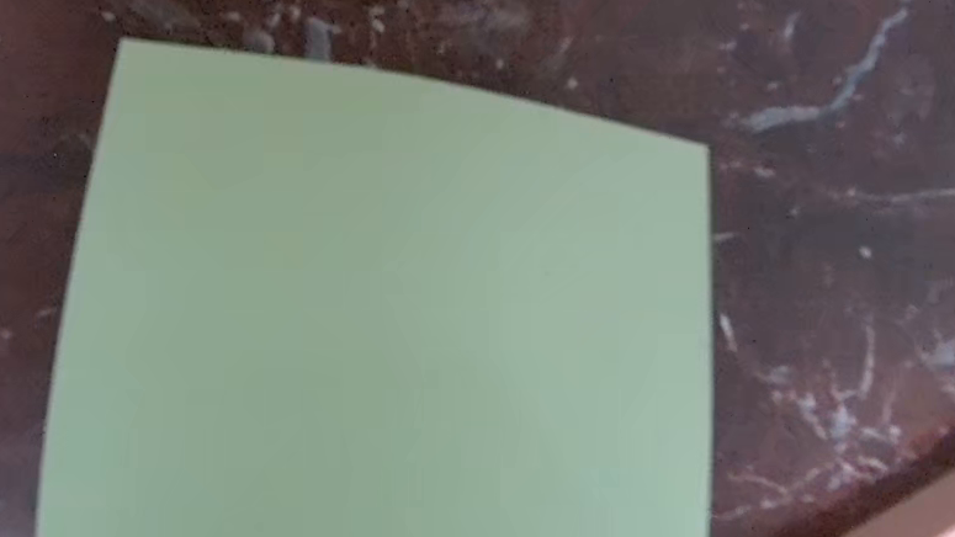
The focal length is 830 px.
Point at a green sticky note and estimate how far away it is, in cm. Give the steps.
Location: (377, 484)
Edges: (47, 427), (707, 504)
Apparent size = √((707 − 47)² + (504 − 427)²) = 664 px
Physical size ≈ 7.5 cm
Distance from the camera = focal length × physical size ÷ apparent size = 830 × 7.5 ÷ 664 = 9.4 cm
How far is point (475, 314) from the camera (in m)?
0.096
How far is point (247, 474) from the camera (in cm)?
9.3
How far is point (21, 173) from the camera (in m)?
0.112
